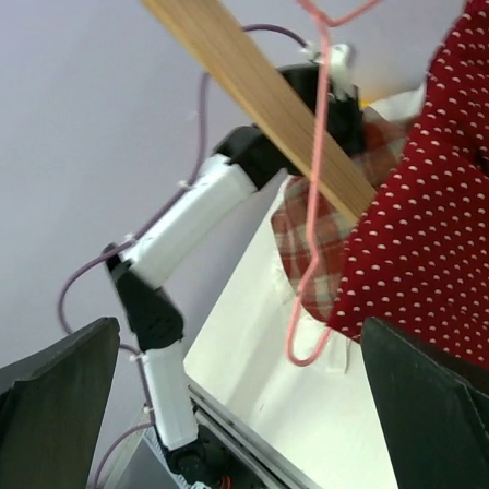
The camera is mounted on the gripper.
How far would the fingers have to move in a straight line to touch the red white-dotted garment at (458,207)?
10.1 inches.
